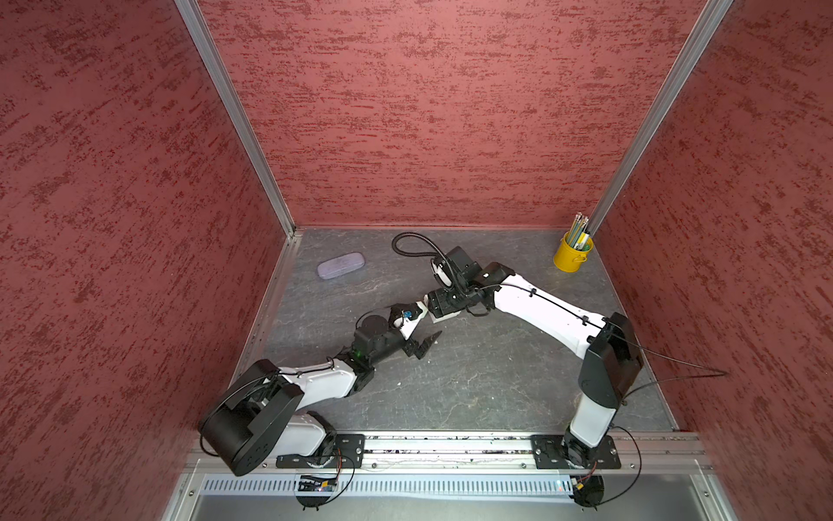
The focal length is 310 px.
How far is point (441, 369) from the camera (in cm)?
88.7
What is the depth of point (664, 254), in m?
0.89
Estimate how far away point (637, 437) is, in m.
0.80
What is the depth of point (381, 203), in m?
1.17
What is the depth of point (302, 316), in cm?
99.3
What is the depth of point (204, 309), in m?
0.80
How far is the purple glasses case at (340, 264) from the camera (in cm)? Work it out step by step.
Endpoints: (316, 272), (364, 257)
Actual span ≈ 17.1 cm
Span in the image = √((364 - 316)² + (272 - 257)²) = 50 px
Distance = focal length × actual span / span in the image = 310 × 17.1 / 50 = 106.0 cm
